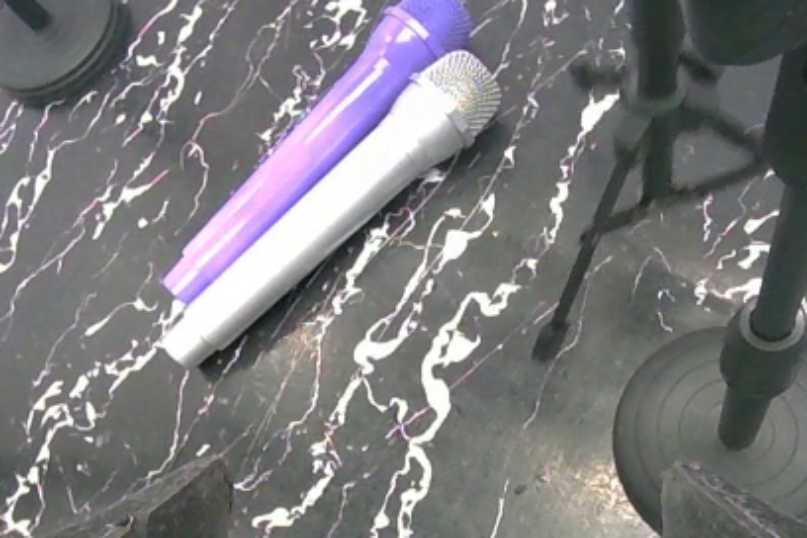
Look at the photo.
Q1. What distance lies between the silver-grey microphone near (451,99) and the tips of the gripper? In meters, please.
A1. 0.311 meters

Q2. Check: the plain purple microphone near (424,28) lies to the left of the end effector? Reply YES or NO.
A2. YES

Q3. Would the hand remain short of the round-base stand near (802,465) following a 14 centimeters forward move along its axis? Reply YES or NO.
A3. NO

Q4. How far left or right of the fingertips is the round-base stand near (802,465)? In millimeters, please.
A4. right 154 millimeters

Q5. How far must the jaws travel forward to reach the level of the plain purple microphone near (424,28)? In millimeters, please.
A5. 346 millimeters

